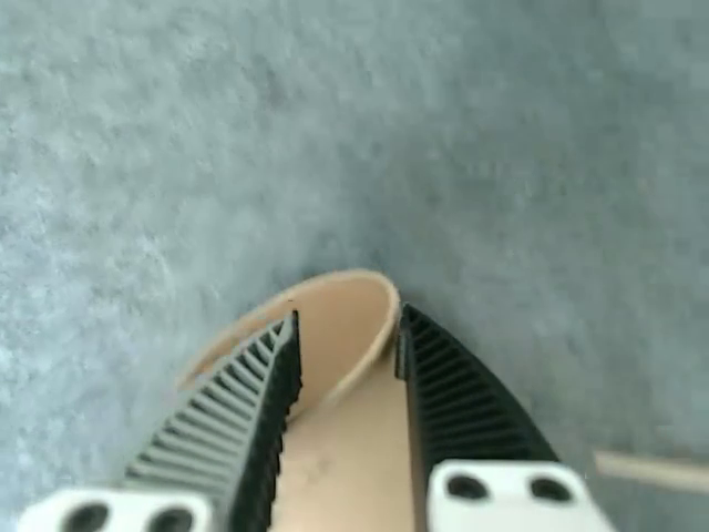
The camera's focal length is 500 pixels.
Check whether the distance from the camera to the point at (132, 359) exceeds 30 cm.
no
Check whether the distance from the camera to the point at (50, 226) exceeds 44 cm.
no
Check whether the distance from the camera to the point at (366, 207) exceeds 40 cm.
no
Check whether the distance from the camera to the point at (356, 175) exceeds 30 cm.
no
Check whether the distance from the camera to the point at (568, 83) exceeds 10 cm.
yes
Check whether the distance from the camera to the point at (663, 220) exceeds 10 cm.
yes
